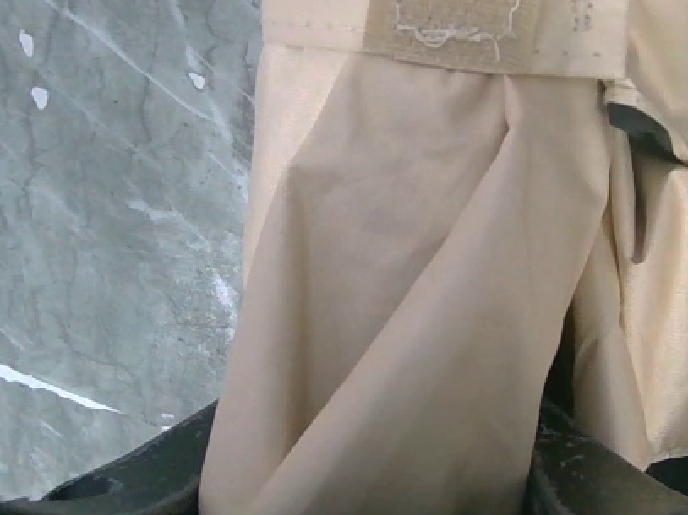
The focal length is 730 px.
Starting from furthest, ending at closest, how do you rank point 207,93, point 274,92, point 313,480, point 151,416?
point 151,416
point 207,93
point 274,92
point 313,480

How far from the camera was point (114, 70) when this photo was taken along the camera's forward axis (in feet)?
0.511

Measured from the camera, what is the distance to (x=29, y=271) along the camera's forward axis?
176 mm

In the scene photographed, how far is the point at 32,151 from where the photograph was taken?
0.545ft

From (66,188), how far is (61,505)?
0.364 feet

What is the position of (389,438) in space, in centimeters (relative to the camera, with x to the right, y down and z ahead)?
(0.5, 1.7, 7.0)

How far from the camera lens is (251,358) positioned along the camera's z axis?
0.080m

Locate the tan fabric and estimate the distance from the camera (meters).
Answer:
(426, 314), 0.074 meters

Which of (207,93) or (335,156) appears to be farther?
(207,93)

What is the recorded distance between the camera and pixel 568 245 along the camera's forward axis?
84 millimetres

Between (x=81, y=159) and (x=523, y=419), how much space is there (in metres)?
0.120

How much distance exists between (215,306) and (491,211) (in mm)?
101

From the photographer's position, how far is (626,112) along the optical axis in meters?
0.086

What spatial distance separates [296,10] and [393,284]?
36 mm

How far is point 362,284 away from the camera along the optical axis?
8.4 centimetres

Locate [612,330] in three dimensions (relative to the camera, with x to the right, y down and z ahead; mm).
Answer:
(39, 10, 101)

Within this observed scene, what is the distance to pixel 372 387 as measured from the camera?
71 mm

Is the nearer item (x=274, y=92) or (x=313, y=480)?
(x=313, y=480)
